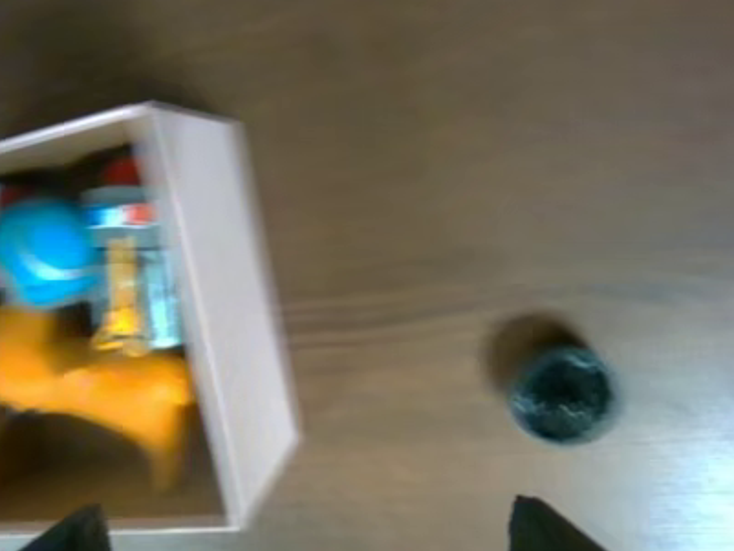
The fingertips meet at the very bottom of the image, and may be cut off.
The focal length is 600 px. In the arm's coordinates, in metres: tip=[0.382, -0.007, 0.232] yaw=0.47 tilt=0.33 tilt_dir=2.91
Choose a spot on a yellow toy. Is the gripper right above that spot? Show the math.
Yellow toy: pixel (44, 374)
Spot straight below the gripper: (407, 289)
Offset right in the image ~ -0.188 m
Offset up in the image ~ -0.046 m
Image right, in the arm's axes = (cos(yaw), sin(yaw)) = (cos(0.47), sin(0.47)) = (0.892, 0.453)
Image up, in the arm's axes = (-sin(yaw), cos(yaw)) = (-0.453, 0.892)
Move = offset right * image right + offset up * image up = -0.188 * (0.892, 0.453) + (-0.046) * (-0.453, 0.892) = (-0.147, -0.126) m
New position = tip + move = (0.382, -0.007) + (-0.147, -0.126) = (0.235, -0.133) m
Distance to move = sqrt((-0.147)**2 + (-0.126)**2) = 0.194 m
Lined up (within 0.02 m)? 0.194 >= 0.02, so no
